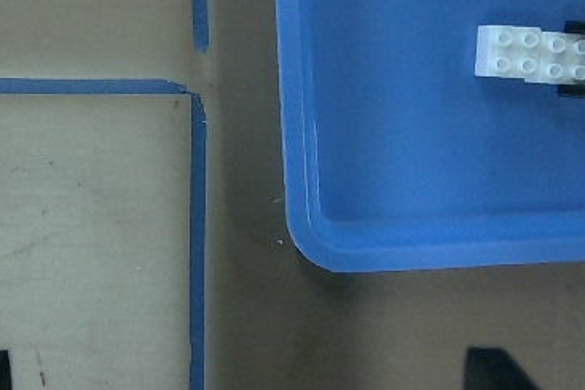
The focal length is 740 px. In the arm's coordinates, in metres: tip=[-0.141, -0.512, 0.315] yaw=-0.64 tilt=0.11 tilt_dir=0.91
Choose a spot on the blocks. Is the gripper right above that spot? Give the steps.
Blocks: pixel (523, 53)
Spot straight below the gripper: (207, 177)
Error right in the picture ~ 0.197 m
Error up in the picture ~ 0.076 m
Picture right, in the arm's axes = (cos(yaw), sin(yaw)) = (cos(-0.64), sin(-0.64)) = (0.802, -0.597)
Picture up, in the arm's axes = (-sin(yaw), cos(yaw)) = (0.597, 0.802)
Move = error right * picture right + error up * picture up = 0.197 * (0.802, -0.597) + 0.076 * (0.597, 0.802) = (0.203, -0.057) m
New position = tip + move = (-0.141, -0.512) + (0.203, -0.057) = (0.062, -0.569) m
Distance to move = sqrt(0.203**2 + (-0.057)**2) = 0.211 m
Lined up (within 0.02 m)? 0.211 >= 0.02, so no
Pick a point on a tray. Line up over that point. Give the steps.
Tray: pixel (435, 257)
Spot straight below the gripper: (207, 177)
Error right in the picture ~ 0.139 m
Error up in the picture ~ -0.048 m
Picture right, in the arm's axes = (cos(yaw), sin(yaw)) = (cos(-0.64), sin(-0.64)) = (0.802, -0.597)
Picture up, in the arm's axes = (-sin(yaw), cos(yaw)) = (0.597, 0.802)
Move = error right * picture right + error up * picture up = 0.139 * (0.802, -0.597) + (-0.048) * (0.597, 0.802) = (0.083, -0.121) m
New position = tip + move = (-0.141, -0.512) + (0.083, -0.121) = (-0.058, -0.633) m
Distance to move = sqrt(0.083**2 + (-0.121)**2) = 0.147 m
Lined up before the move (within 0.02 m)? 0.147 >= 0.02, so no
